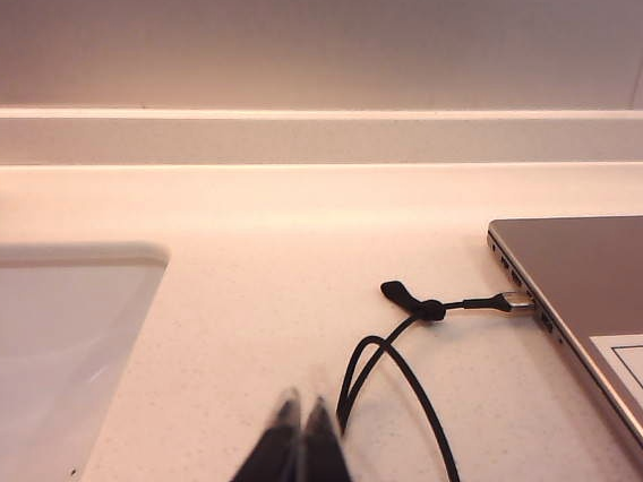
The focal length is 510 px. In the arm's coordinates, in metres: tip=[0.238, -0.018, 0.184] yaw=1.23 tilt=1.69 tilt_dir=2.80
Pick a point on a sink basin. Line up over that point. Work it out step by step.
Sink basin: at (50, 335)
Going straight down, the gripper lands: below the picture
Error right in the picture ≈ -0.160 m
Error up in the picture ≈ 0.164 m
Picture right, in the arm's axes = (cos(yaw), sin(yaw)) = (cos(1.23), sin(1.23)) = (0.334, 0.942)
Picture up, in the arm's axes = (-sin(yaw), cos(yaw)) = (-0.942, 0.334)
Move = error right * picture right + error up * picture up = -0.160 * (0.334, 0.942) + 0.164 * (-0.942, 0.334) = (-0.208, -0.096) m
Goal = tip + move = (0.238, -0.018) + (-0.208, -0.096) = (0.030, -0.114) m
Length of the move = sqrt((-0.208)^2 + (-0.096)^2) = 0.229 m
Lined up to begin with (within 0.02 m)? 0.229 >= 0.02, so no
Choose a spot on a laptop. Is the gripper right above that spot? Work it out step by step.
Laptop: at (616, 278)
Going straight down, the gripper lands: below the picture
Error right in the picture ≈ 0.166 m
Error up in the picture ≈ 0.200 m
Picture right, in the arm's axes = (cos(yaw), sin(yaw)) = (cos(1.23), sin(1.23)) = (0.334, 0.942)
Picture up, in the arm's axes = (-sin(yaw), cos(yaw)) = (-0.942, 0.334)
Move = error right * picture right + error up * picture up = 0.166 * (0.334, 0.942) + 0.200 * (-0.942, 0.334) = (-0.133, 0.223) m
Goal = tip + move = (0.238, -0.018) + (-0.133, 0.223) = (0.105, 0.205) m
Length of the move = sqrt((-0.133)^2 + 0.223^2) = 0.260 m
Lined up (within 0.02 m)? 0.260 >= 0.02, so no
